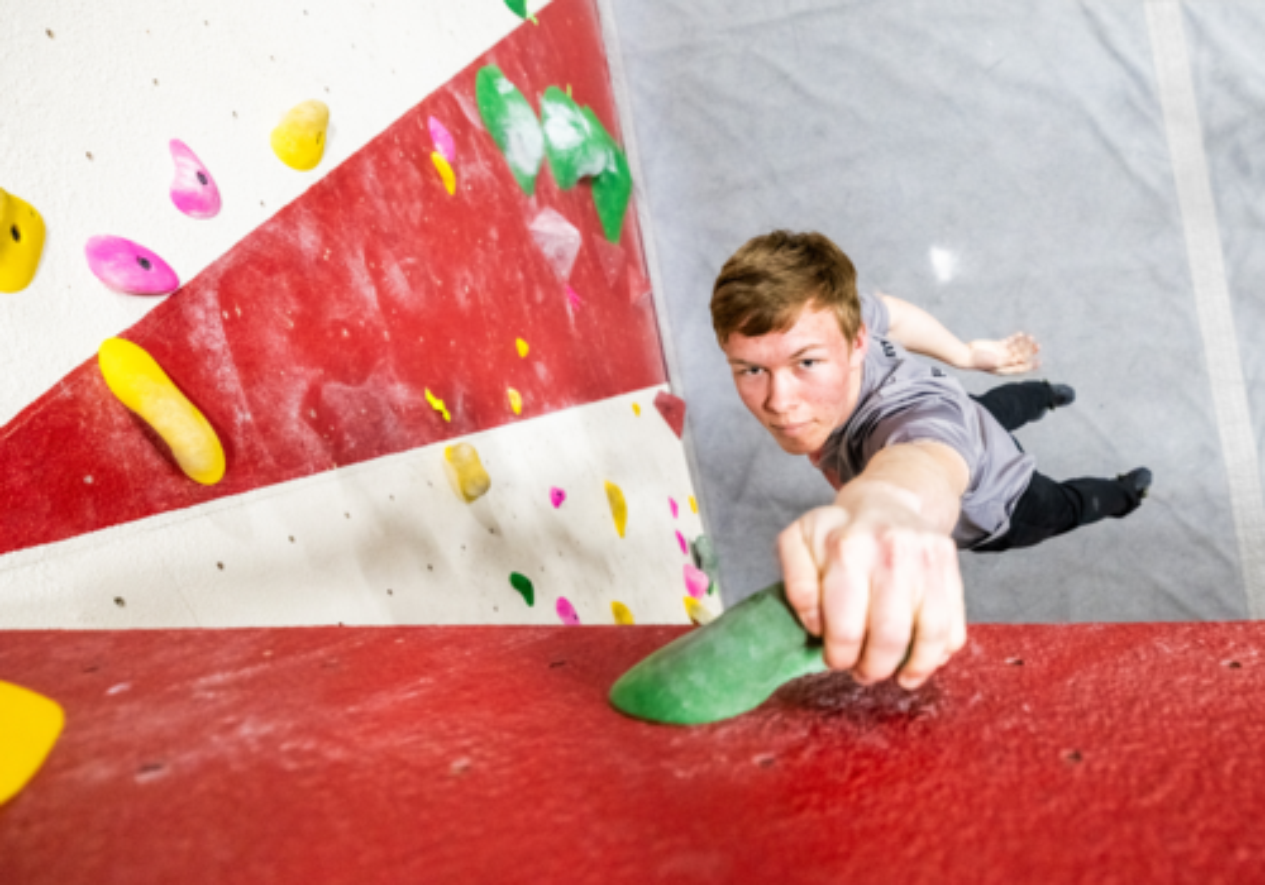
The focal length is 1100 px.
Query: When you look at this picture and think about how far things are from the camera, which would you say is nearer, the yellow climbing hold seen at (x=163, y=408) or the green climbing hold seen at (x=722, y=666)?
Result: green climbing hold
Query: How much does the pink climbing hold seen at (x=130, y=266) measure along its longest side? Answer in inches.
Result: 3.6
